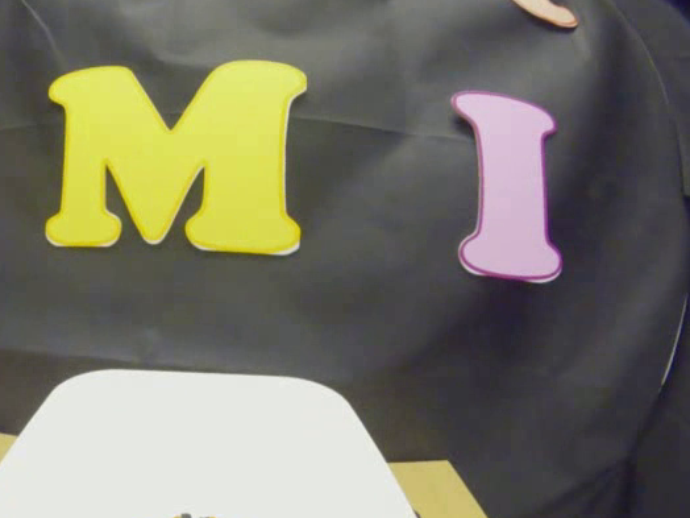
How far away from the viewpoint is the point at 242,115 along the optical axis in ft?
1.68

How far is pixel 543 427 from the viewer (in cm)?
64.0

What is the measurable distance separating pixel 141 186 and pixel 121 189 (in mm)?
27

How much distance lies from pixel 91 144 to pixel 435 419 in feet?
2.20

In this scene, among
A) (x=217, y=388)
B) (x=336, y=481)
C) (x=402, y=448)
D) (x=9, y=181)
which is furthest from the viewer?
(x=402, y=448)

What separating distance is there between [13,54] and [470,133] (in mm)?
673

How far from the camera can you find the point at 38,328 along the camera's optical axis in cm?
46.9

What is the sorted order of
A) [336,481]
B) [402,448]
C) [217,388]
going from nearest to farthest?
[336,481] < [217,388] < [402,448]

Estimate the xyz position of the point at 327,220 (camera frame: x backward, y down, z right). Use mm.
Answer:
(-541, -55, -21)

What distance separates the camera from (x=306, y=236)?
0.54m

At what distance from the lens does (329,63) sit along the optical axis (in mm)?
533

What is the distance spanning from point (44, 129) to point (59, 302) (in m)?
0.29

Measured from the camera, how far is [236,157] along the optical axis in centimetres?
51.4

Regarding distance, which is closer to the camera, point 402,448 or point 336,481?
point 336,481

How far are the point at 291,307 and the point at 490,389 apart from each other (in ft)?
1.14

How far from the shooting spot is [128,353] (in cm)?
50.1

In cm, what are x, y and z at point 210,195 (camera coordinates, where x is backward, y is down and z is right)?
(-51.3, -9.4, -16.4)

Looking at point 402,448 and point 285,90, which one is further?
point 402,448

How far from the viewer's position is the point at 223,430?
0.731ft

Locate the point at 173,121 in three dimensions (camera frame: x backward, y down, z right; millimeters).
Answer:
(-495, -212, -202)

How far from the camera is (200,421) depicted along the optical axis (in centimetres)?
22.6

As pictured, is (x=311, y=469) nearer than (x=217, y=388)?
Yes

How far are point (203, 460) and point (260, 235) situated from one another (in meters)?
0.37
